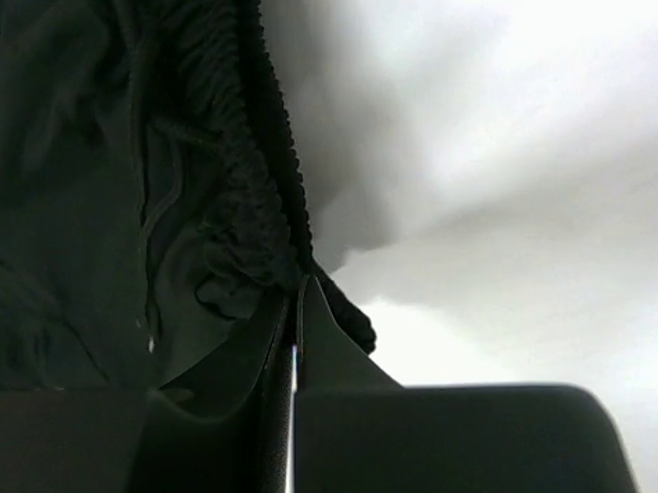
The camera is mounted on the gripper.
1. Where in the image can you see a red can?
not in this picture
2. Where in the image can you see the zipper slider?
not visible
